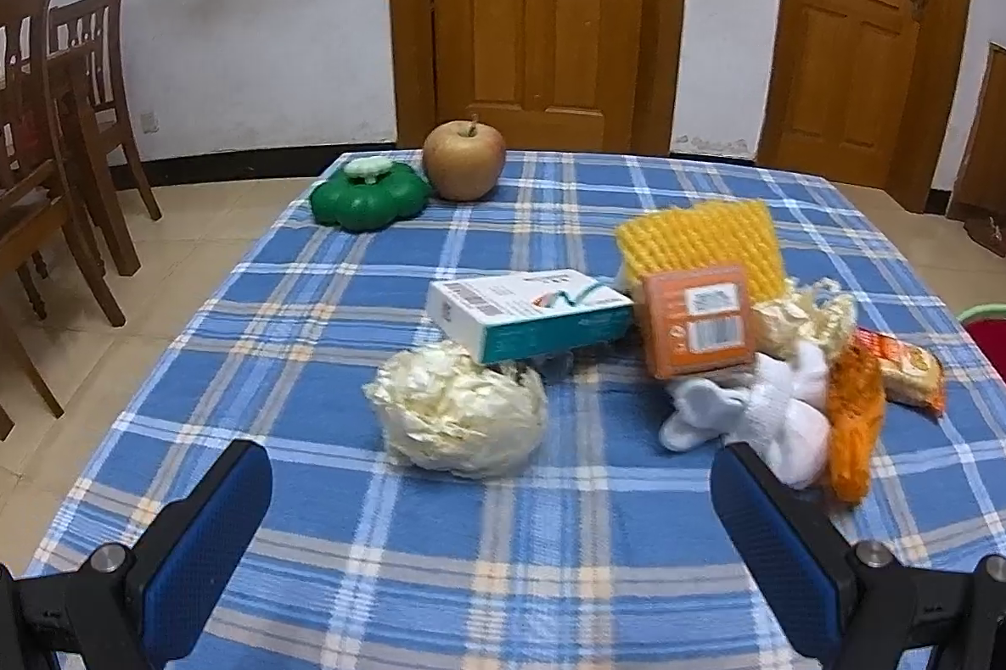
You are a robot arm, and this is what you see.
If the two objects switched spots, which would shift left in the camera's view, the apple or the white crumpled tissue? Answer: the white crumpled tissue
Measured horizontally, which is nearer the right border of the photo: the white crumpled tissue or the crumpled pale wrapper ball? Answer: the white crumpled tissue
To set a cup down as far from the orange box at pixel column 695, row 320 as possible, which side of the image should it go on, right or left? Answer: left
